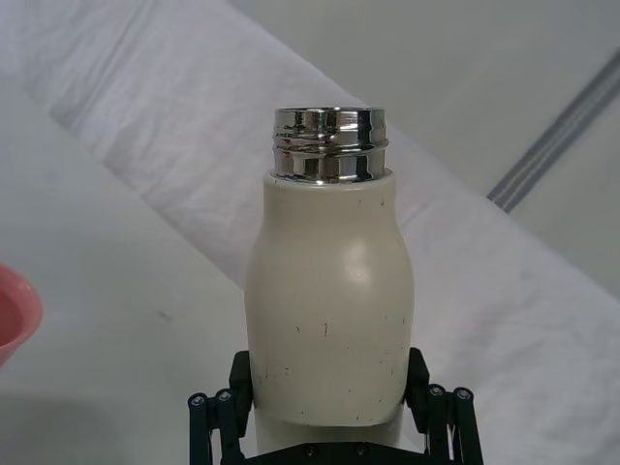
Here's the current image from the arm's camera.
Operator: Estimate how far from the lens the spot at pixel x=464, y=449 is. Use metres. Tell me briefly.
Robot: 0.13 m.
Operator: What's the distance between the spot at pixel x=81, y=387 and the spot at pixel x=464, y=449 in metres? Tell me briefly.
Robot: Approximately 0.26 m.
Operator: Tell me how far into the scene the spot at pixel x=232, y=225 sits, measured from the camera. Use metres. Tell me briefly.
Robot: I'd say 0.60 m.
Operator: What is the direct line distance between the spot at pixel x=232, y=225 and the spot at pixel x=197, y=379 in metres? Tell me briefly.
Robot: Just about 0.30 m.
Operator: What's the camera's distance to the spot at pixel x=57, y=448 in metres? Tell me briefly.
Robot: 0.23 m.
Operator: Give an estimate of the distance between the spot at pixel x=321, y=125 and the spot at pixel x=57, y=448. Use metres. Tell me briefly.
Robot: 0.25 m or so.
